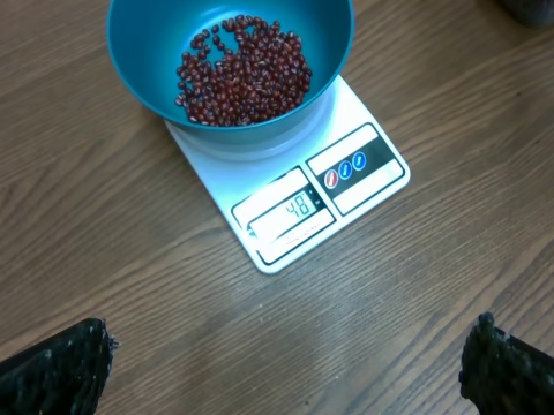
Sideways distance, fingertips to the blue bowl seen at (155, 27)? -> 10.8 cm to the left
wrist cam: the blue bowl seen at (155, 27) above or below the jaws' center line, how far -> 7.2 cm up
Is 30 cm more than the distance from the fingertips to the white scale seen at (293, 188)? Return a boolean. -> true
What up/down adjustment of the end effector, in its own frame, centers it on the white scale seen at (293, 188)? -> 4.9 cm down
